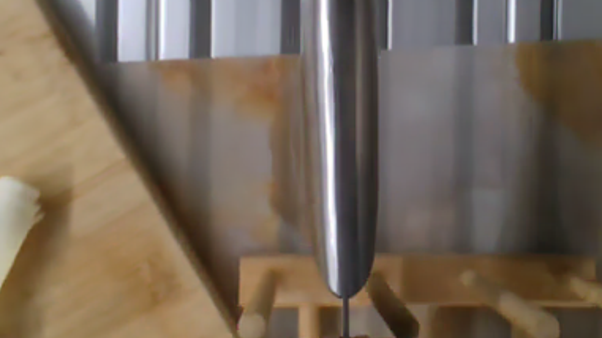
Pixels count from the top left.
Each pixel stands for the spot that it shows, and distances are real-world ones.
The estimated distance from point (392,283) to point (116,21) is 16.6 centimetres.
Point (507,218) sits 32.0 centimetres from the camera.
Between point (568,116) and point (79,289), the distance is 22.5 centimetres.
